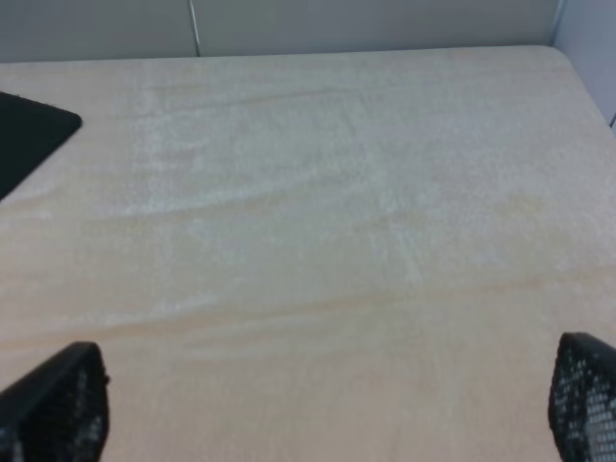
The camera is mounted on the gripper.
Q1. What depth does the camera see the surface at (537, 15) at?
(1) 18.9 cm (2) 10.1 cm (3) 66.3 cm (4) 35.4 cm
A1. 3

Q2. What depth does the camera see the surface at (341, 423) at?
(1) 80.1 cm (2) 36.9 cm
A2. 2

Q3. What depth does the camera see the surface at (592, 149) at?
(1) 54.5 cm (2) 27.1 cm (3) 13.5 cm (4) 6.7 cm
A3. 1

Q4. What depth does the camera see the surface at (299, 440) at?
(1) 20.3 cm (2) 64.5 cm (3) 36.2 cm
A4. 3

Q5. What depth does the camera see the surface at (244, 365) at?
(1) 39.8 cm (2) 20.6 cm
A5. 1

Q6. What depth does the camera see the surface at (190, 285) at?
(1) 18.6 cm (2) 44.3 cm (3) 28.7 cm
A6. 2

